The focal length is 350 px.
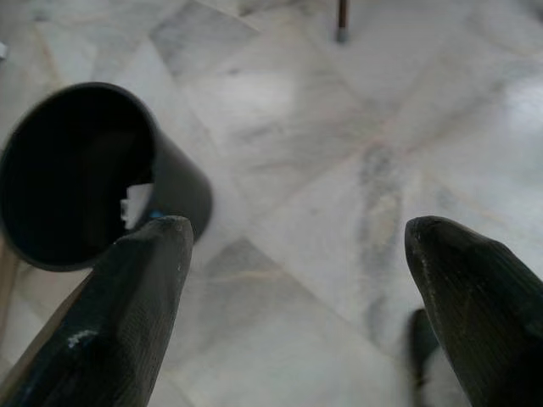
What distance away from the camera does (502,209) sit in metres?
0.637

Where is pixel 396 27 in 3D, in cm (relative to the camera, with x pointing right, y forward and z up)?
(29.1, 81.1, 41.7)

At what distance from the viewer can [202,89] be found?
83.7cm

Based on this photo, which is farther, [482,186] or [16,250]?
[482,186]

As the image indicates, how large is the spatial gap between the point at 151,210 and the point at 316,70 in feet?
1.742

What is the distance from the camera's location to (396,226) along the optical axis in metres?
0.667

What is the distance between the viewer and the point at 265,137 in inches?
30.65

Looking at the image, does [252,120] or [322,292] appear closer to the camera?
[322,292]

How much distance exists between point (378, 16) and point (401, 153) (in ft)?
1.204

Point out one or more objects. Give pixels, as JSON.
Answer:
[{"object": "bin", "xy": [75, 170]}]

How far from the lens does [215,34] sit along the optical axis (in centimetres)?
86.0

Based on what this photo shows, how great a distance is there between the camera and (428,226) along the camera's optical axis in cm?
8.8

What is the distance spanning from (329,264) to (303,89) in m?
0.406

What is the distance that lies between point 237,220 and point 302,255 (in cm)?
15.9

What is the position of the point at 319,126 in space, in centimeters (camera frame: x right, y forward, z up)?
(10.0, 76.0, 16.9)

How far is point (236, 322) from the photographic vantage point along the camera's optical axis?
700 mm

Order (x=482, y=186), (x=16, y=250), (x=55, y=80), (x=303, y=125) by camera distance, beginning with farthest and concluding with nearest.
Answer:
1. (x=55, y=80)
2. (x=303, y=125)
3. (x=482, y=186)
4. (x=16, y=250)

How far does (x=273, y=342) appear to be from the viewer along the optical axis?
67.5 centimetres
